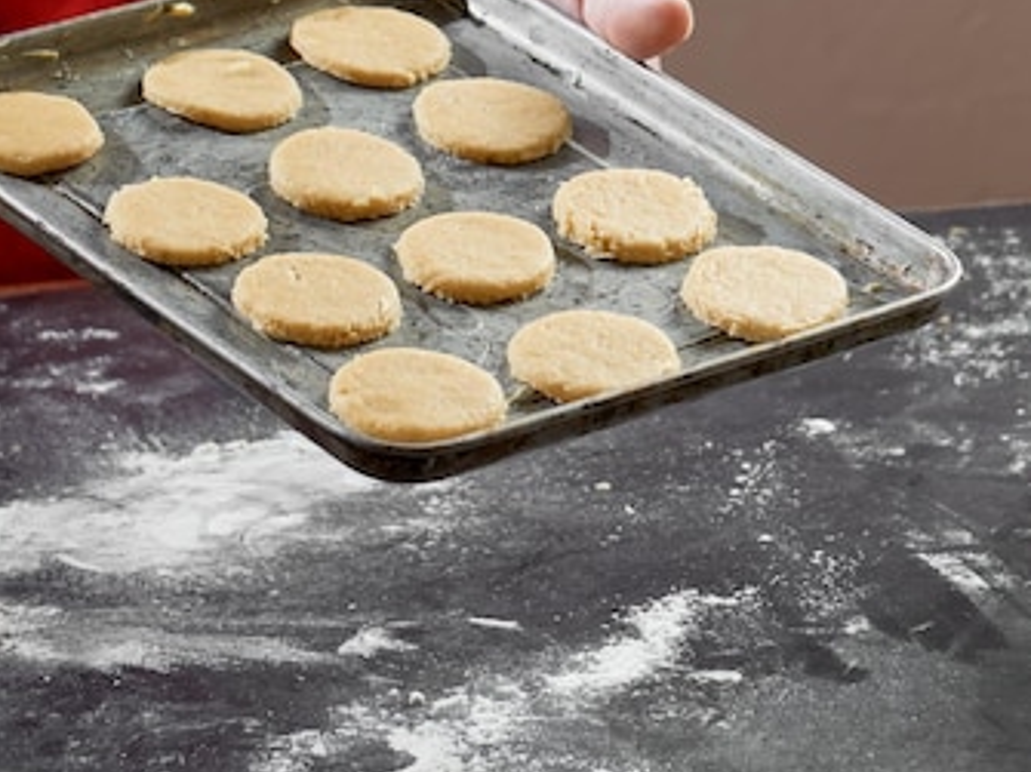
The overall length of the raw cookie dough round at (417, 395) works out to 6 cm.
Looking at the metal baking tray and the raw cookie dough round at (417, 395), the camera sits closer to the raw cookie dough round.
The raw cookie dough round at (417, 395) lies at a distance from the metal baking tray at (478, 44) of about 26 cm.
